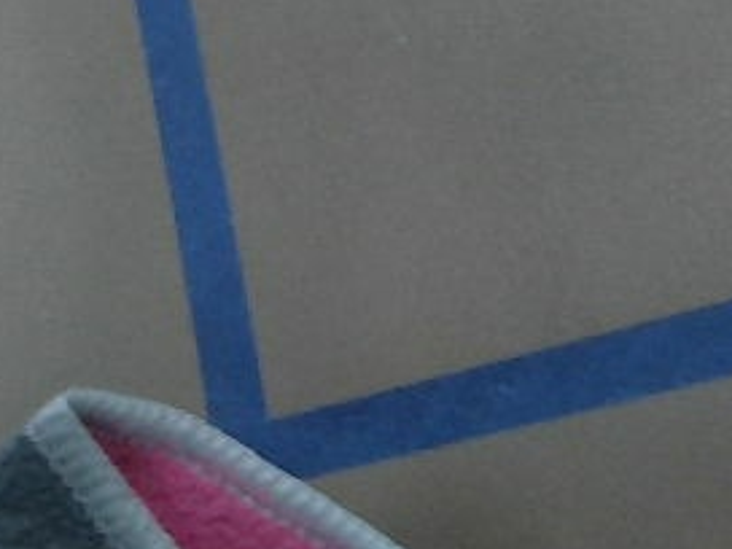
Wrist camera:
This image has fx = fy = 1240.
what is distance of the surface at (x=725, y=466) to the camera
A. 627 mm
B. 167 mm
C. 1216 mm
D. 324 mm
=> B
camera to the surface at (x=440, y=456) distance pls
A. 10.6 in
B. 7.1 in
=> B
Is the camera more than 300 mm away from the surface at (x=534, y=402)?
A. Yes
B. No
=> B
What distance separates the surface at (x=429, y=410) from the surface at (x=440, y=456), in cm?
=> 0.7 cm
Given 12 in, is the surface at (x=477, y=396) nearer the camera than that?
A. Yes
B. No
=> A
